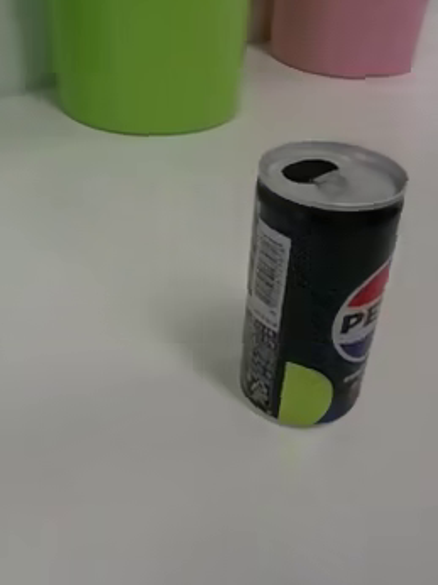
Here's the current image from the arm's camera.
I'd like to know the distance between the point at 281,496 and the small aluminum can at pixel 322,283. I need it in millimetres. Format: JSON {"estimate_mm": 79}
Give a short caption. Open Pepsi can on a white table
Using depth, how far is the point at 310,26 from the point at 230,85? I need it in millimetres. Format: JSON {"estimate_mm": 154}
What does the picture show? An opened black Pepsi can stands on a white surface, with a green container and a pink container behind it.
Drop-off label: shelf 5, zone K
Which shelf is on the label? Shelf 5
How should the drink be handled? Grip the can gently around its sides and keep it upright, since it is open and may spill.
